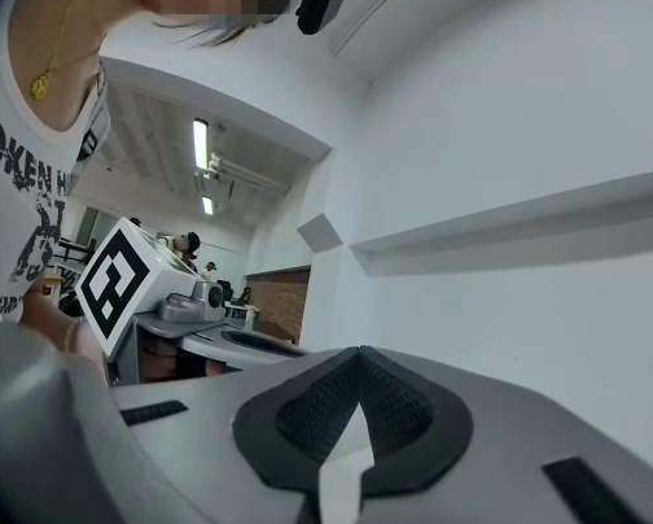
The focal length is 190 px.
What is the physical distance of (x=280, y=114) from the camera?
3.787 ft

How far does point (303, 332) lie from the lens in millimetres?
1381

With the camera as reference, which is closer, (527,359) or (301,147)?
(527,359)

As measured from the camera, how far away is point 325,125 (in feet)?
4.259

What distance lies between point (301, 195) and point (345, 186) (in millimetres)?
1625

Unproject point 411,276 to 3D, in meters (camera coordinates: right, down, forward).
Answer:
(0.409, 0.076, 0.883)

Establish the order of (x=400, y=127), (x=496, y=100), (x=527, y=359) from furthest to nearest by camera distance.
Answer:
(x=400, y=127), (x=496, y=100), (x=527, y=359)

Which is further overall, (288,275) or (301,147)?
(288,275)

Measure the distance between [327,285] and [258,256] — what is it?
3.642 meters

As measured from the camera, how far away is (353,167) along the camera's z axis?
1235mm

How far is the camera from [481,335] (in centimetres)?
53.1

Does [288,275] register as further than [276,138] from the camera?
Yes

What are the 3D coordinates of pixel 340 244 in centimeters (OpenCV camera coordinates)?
(8.2, -10.8, 119.1)

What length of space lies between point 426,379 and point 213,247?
7305 mm

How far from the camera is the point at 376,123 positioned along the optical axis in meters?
1.211

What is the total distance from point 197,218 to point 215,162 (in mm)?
3964

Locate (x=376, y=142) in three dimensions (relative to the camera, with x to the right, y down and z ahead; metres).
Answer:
(0.318, -0.815, 1.148)

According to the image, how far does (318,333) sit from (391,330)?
0.474 metres

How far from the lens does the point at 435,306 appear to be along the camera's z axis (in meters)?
0.727

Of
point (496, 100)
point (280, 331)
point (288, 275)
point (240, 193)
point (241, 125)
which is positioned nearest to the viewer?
point (496, 100)

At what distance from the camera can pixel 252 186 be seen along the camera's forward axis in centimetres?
362.2

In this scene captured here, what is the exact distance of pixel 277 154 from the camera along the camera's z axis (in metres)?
3.161

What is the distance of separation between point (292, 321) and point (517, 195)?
2.286 meters
